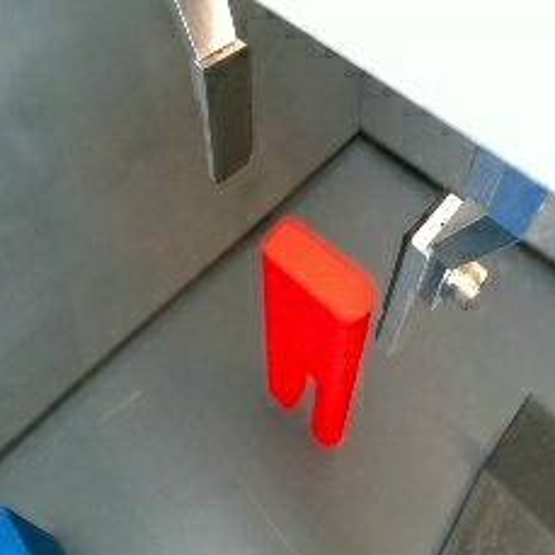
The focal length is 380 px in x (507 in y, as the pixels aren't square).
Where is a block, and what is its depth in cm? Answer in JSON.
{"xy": [318, 304], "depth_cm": 16.0}
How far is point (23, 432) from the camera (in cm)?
23.1
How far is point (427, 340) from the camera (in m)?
0.27
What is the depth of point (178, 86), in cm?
27.2
